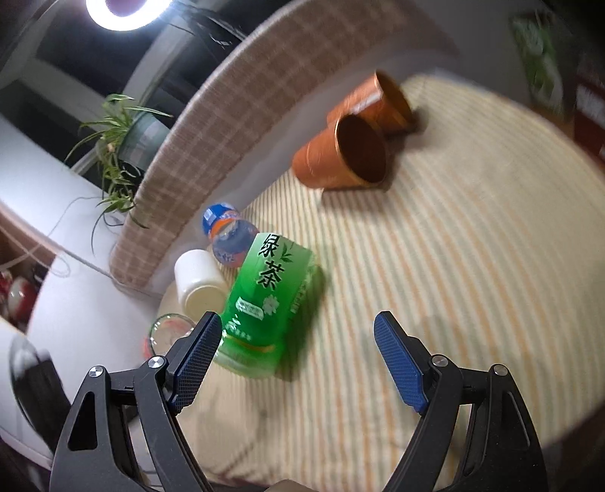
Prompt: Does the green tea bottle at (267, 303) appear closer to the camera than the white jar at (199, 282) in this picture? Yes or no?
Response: Yes

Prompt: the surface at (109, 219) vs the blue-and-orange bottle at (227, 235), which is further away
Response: The surface at (109, 219)

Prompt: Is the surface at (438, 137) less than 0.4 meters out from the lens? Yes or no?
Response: Yes

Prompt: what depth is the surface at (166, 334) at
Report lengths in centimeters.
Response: 26.1 centimeters

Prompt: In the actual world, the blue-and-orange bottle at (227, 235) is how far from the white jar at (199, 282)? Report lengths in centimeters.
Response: 6.6 centimeters

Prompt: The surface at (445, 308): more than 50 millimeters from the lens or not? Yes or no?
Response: Yes

